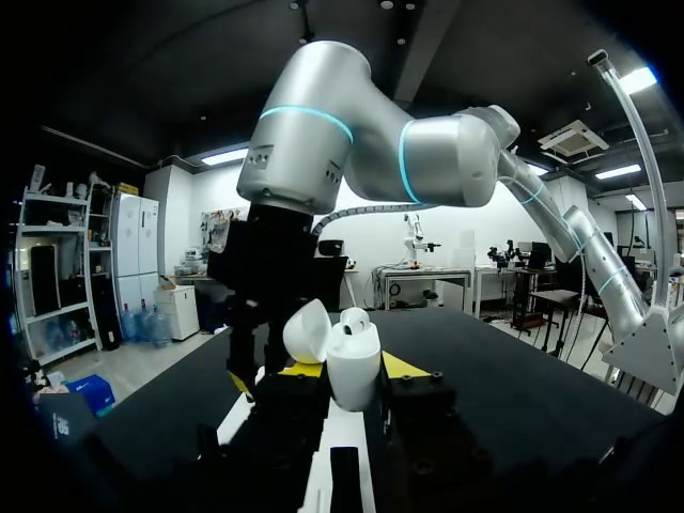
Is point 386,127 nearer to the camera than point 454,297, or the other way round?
Point 386,127

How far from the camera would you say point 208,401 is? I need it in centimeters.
21.6 cm

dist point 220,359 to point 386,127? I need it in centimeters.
45.1 cm

